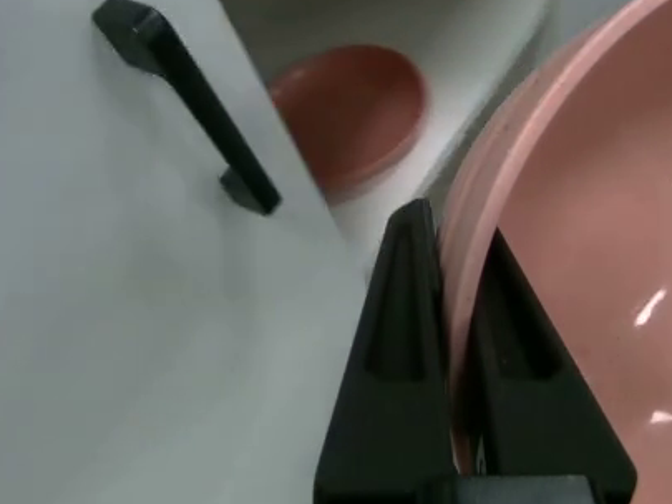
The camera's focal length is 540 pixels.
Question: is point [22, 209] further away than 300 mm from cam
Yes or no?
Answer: no

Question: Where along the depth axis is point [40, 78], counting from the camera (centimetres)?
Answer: 17.6 cm

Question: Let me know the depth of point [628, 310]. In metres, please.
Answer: 0.155 m

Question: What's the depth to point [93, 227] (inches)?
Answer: 8.1 in

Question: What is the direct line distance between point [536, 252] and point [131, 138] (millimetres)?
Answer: 149 mm

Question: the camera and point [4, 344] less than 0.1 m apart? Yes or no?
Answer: no

